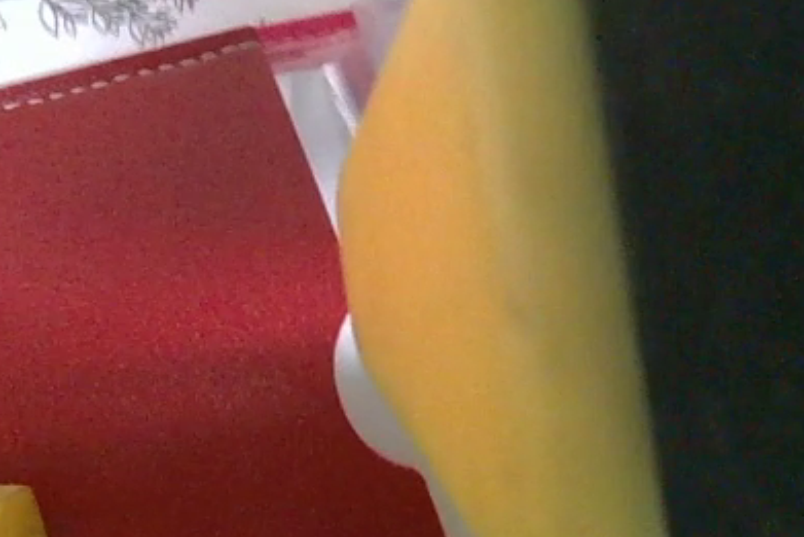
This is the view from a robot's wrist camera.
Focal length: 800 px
**Question:** Need depth of the red leather seen at <89, 254> from the camera.
1) 15.4 cm 2) 23.2 cm 3) 10.2 cm
**Answer:** 3

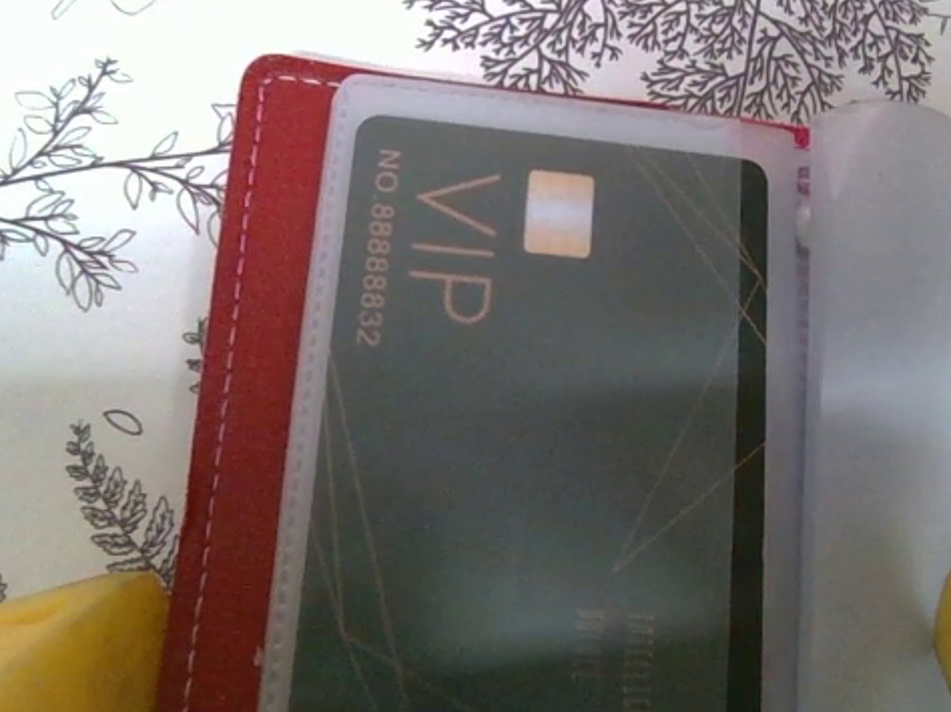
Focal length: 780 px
**Question:** Need depth of the black credit card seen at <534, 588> from the camera.
1) 9.3 cm 2) 16.2 cm 3) 5.4 cm
**Answer:** 1

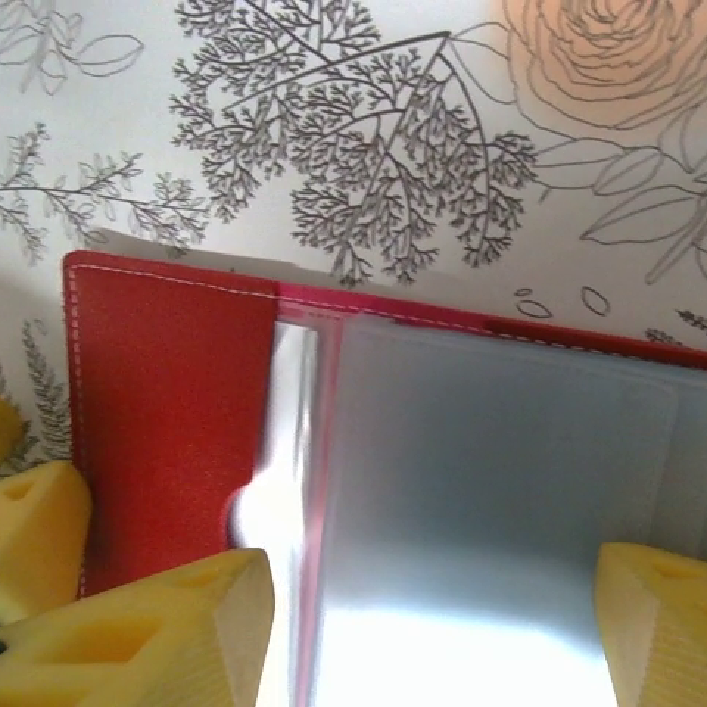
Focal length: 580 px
**Question:** Need depth of the red leather seen at <168, 338> from the camera.
1) 12.6 cm 2) 18.4 cm
**Answer:** 1

